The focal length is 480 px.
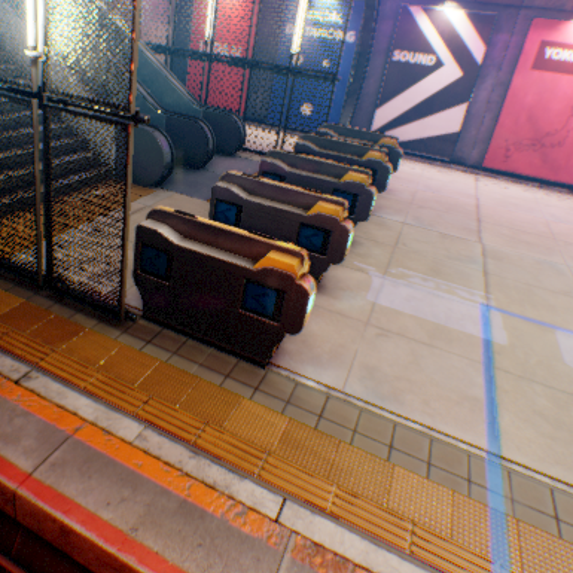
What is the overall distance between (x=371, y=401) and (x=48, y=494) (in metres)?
3.23

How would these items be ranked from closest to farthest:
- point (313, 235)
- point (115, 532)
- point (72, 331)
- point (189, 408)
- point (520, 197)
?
1. point (115, 532)
2. point (189, 408)
3. point (72, 331)
4. point (313, 235)
5. point (520, 197)

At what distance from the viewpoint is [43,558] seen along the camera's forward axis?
3886 mm

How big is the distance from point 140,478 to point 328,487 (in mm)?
1579

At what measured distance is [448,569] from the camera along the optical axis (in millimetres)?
4030

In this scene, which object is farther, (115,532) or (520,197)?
(520,197)

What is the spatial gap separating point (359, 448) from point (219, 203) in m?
3.94

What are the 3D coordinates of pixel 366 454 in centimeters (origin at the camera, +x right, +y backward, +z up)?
(69, -480, -151)

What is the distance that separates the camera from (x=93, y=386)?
15.5 ft

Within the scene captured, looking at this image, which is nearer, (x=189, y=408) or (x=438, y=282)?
(x=189, y=408)

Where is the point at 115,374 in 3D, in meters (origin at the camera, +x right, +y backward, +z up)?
(-1.81, -4.93, -0.90)

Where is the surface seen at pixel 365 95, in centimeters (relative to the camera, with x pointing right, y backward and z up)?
(256, -1571, 641)

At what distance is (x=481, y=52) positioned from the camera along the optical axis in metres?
14.2

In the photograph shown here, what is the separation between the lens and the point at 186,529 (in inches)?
149

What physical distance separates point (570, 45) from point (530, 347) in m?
10.8

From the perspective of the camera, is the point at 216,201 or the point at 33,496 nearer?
the point at 33,496

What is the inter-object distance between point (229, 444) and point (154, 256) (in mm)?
2227

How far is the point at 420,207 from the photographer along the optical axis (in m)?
11.7

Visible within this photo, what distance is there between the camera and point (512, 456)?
5.19 meters

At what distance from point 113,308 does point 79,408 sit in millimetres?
1445

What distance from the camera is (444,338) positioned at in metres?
6.80

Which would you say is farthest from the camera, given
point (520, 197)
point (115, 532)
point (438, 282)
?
point (520, 197)

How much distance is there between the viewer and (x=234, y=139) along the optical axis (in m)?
12.7
